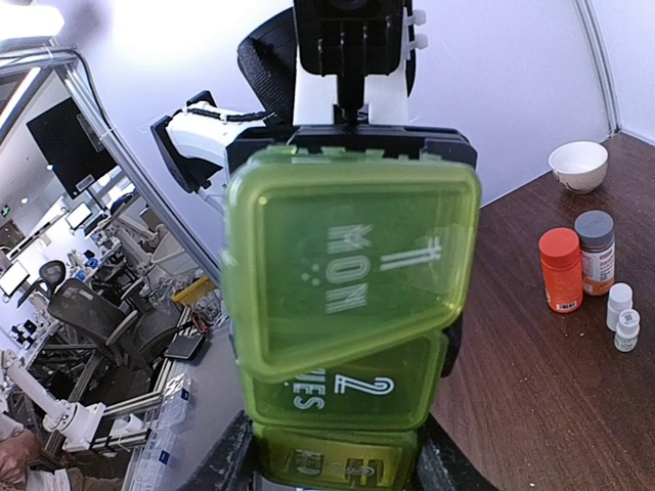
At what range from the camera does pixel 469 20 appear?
0.53 m

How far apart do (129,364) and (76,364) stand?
161.0cm

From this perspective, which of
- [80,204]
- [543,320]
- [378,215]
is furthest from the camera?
[80,204]

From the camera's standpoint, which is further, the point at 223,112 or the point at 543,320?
the point at 543,320

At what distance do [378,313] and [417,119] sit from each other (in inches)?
25.13

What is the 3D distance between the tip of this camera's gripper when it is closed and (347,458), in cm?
2.0

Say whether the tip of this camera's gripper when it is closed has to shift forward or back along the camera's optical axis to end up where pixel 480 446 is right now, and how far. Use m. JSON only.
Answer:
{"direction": "forward", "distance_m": 0.229}

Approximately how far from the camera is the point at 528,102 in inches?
24.20

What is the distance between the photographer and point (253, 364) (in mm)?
60

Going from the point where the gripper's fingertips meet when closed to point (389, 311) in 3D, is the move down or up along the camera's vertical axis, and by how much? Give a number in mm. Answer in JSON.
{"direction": "up", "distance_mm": 41}

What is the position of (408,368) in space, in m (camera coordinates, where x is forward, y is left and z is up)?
(0.071, -0.016, -0.027)

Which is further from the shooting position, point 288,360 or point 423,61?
point 423,61

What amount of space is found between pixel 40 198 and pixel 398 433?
4617mm

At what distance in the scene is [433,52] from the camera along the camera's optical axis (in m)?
0.57

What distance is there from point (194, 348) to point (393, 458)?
32.39 inches

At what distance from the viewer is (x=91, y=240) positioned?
3332 millimetres

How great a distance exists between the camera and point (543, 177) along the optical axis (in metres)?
0.62

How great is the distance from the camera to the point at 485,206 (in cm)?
66.0

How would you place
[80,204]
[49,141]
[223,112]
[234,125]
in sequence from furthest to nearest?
1. [80,204]
2. [49,141]
3. [223,112]
4. [234,125]

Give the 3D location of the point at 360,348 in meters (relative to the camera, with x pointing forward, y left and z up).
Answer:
(0.064, -0.005, -0.020)

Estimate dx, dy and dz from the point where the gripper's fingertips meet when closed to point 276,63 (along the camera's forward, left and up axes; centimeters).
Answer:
(8.8, 3.4, 15.8)

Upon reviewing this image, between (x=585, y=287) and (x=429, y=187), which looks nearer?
(x=429, y=187)

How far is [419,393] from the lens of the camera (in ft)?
0.23

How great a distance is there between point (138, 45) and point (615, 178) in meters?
0.94

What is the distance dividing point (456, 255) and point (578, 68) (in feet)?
2.72

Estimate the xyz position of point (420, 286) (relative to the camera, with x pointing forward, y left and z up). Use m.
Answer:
(0.066, -0.017, -0.009)

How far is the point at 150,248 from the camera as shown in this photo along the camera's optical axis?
1.19 m
